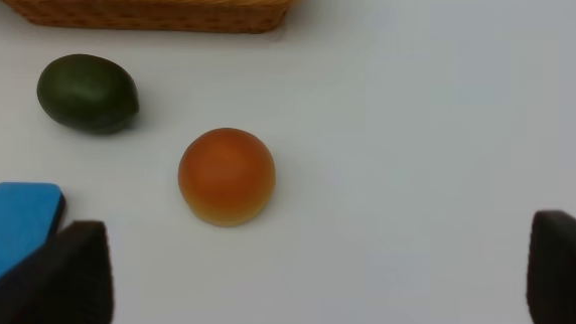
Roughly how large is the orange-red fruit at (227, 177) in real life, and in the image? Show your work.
Physical size ≈ 6.6 cm
Edges: (205, 133), (249, 220)
Apparent size = √((249 − 205)² + (220 − 133)²) = 97 px
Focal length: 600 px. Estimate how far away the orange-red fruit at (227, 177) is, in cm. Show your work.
Distance from the camera = focal length × physical size / apparent size = 600 × 6.6 / 97 = 40.8 cm
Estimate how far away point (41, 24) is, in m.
0.548
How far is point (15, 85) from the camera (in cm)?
50.4
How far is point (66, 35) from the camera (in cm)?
54.5
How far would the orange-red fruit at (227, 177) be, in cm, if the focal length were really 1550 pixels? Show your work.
Distance from the camera = focal length × physical size / apparent size = 1550 × 6.6 / 97 = 105.5 cm
